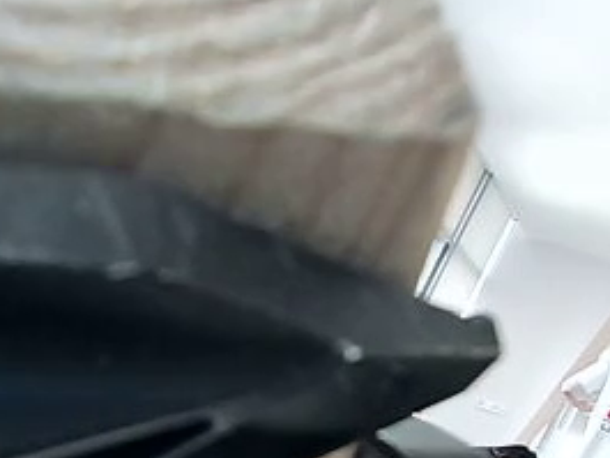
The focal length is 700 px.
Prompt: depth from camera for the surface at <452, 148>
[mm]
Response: 65

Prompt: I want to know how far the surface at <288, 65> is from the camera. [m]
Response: 0.061

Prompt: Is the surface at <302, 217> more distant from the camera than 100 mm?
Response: Nope

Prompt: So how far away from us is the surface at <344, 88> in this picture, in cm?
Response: 6.2

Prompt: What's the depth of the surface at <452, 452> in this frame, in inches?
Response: 2.9

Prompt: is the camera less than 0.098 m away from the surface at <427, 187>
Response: Yep

